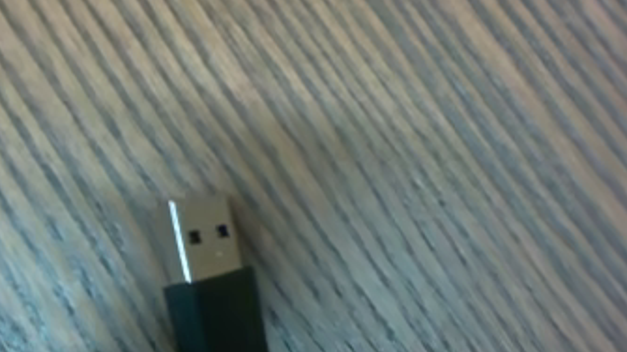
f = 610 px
the point at [88, 218] distance from viewpoint ... 99 millimeters
spatial distance the point at [453, 126] to the point at [594, 51] ... 31 millimeters
distant one of the point at [594, 51], the point at [229, 238] ... the point at [594, 51]
line length the point at [174, 180] to the point at [624, 218] ... 80 millimeters
measured depth of the point at [453, 126] ... 115 millimeters
